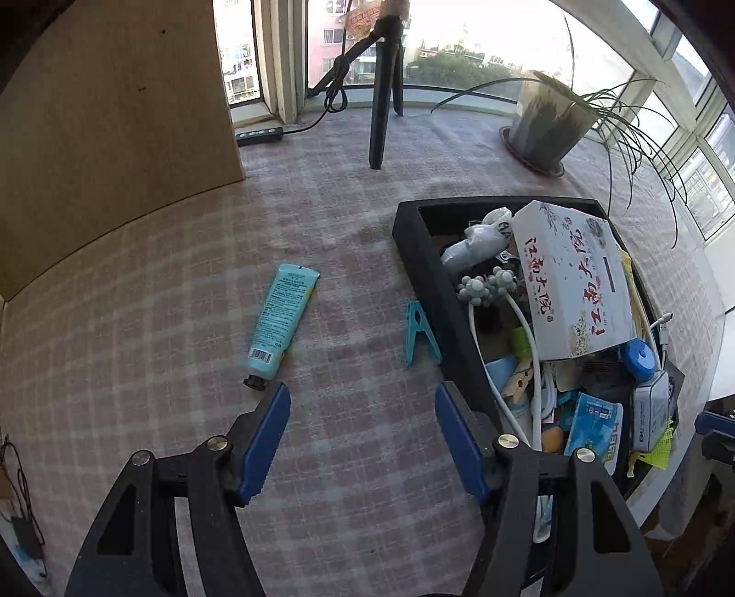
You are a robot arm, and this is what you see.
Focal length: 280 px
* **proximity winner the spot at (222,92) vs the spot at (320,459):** the spot at (320,459)
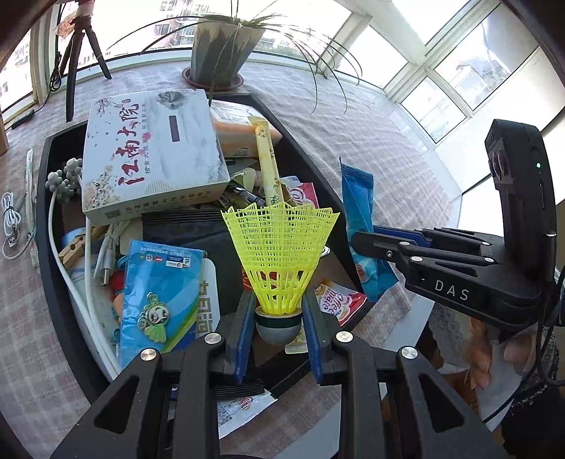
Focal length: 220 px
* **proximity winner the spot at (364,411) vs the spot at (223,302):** the spot at (364,411)
